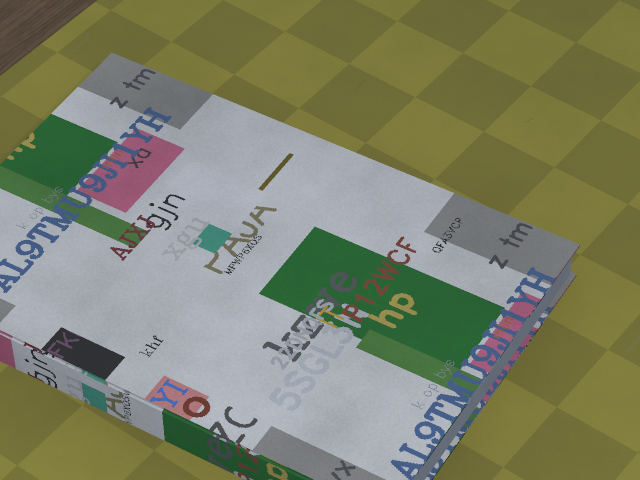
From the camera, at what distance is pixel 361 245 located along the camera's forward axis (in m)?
0.793

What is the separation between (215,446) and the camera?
2.418 feet

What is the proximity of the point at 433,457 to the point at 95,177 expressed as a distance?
0.577 ft

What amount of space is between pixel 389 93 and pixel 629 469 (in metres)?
0.205

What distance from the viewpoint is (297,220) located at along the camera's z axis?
80.2 centimetres

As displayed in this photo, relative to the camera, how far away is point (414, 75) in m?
0.881

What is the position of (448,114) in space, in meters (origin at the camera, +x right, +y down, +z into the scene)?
(0.051, -0.050, 0.865)

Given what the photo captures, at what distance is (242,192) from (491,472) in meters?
0.148

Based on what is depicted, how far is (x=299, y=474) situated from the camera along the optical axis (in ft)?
2.369

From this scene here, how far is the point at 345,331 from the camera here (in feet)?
2.507

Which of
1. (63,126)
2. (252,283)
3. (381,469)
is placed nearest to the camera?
(381,469)

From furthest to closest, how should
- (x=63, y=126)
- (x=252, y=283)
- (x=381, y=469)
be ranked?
(x=63, y=126), (x=252, y=283), (x=381, y=469)

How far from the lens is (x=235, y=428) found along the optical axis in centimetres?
73.4

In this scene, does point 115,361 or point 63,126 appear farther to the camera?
point 63,126

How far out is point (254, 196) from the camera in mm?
810

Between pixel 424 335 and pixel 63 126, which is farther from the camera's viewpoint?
pixel 63 126

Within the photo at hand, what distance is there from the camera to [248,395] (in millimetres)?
744

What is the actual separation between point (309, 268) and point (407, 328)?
4.5 centimetres

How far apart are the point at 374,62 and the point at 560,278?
0.143 m

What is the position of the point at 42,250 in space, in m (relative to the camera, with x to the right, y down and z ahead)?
(-0.101, 0.004, 0.792)

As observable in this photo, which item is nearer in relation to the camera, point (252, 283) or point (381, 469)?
point (381, 469)

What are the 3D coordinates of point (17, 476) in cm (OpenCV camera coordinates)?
(-10.3, 8.1, 74.3)

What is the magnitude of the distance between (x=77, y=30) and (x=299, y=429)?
0.244m
